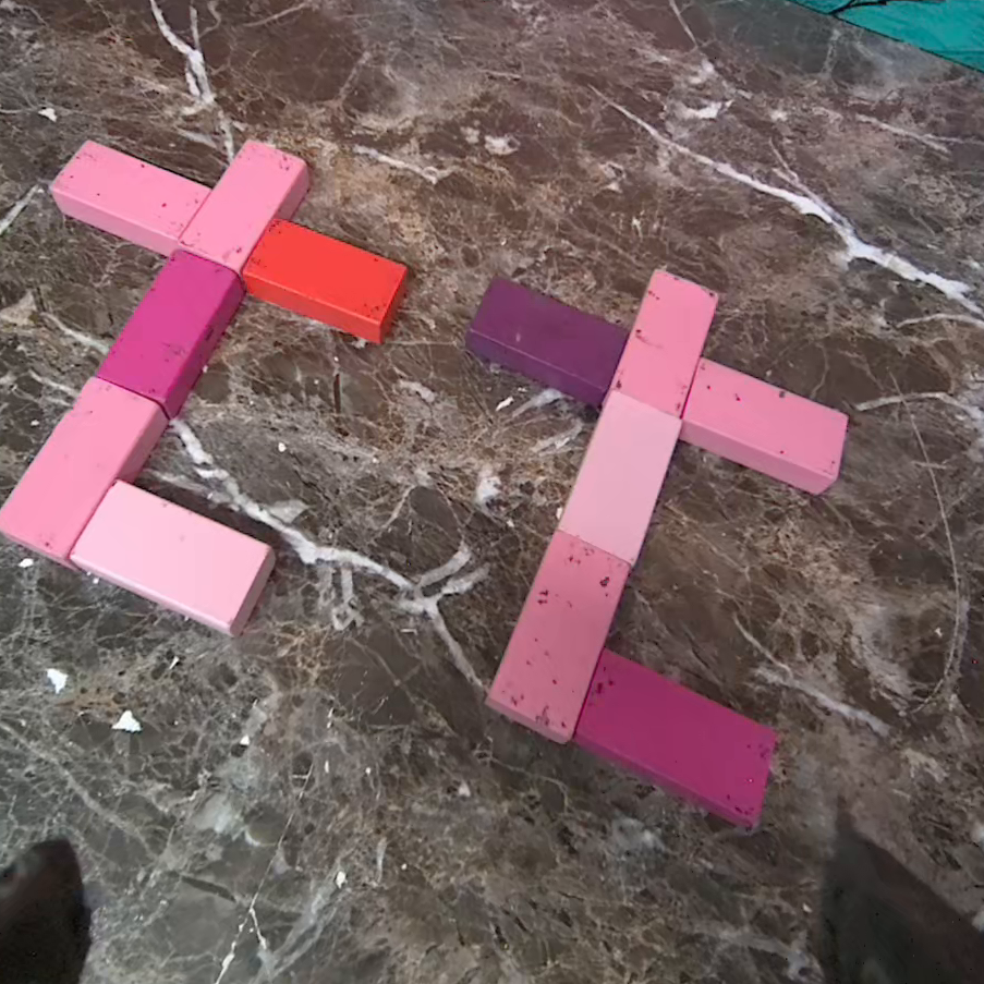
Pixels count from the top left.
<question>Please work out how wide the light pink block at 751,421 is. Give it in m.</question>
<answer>Approximately 0.032 meters.</answer>
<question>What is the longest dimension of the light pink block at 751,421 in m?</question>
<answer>Approximately 0.060 meters.</answer>
